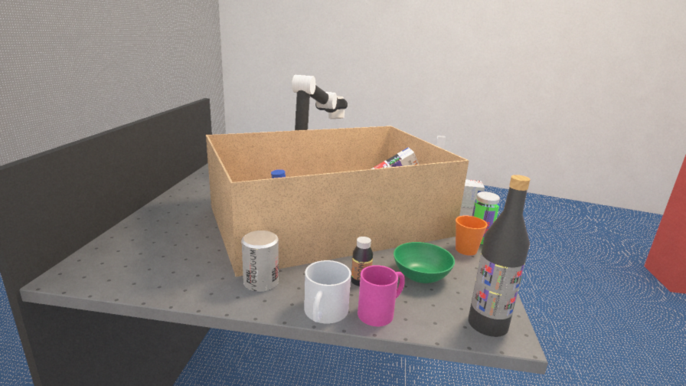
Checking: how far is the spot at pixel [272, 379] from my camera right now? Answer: ~1.562m
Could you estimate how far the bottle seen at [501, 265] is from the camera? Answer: ~0.716m
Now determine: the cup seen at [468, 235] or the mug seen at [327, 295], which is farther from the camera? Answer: The cup
